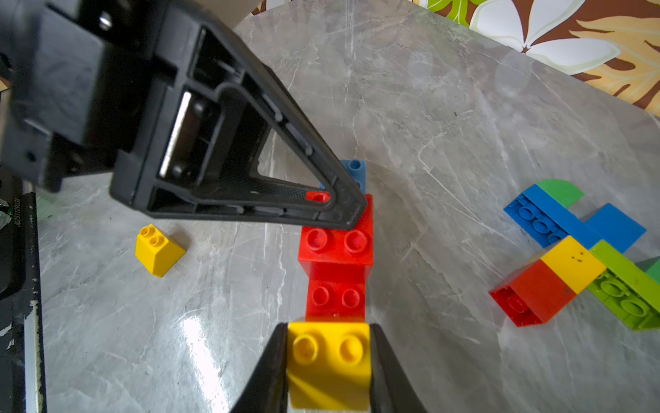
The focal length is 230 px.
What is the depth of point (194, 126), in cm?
7.9
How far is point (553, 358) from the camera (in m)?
0.19
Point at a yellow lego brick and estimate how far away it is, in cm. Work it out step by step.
Location: (159, 251)
Endpoints: (144, 265), (166, 237)
Size in pixels = √((166 − 144)² + (265 − 237)²) = 36 px
Physical size ≈ 3.5 cm
Depth = focal length × physical size / size in pixels = 230 × 3.5 / 36 = 22.4 cm
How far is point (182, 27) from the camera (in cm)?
6.8
